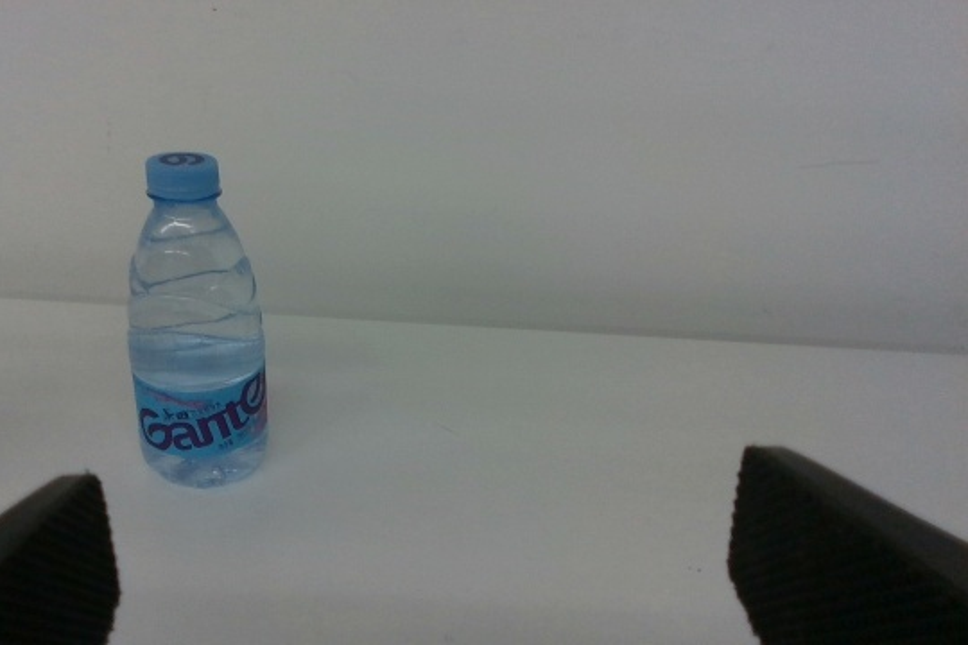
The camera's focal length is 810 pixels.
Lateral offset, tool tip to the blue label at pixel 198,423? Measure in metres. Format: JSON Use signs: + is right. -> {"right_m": -0.104}
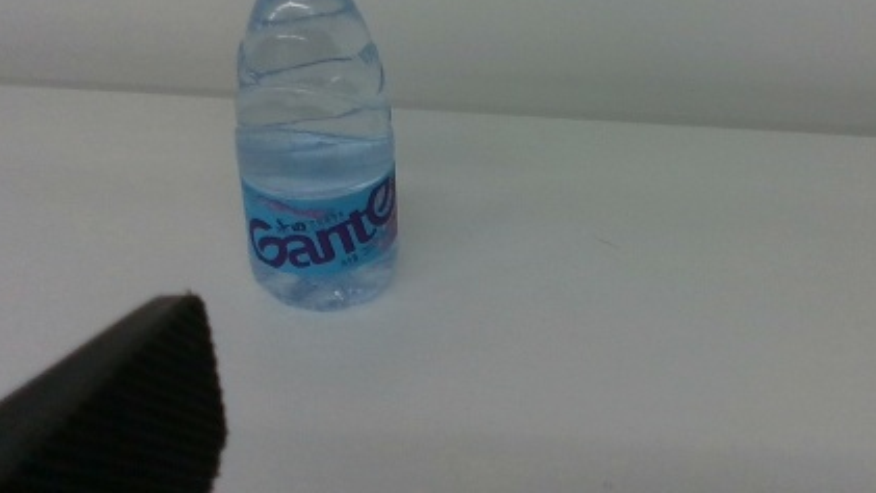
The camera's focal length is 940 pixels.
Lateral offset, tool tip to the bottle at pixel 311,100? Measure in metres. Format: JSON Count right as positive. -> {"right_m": -0.103}
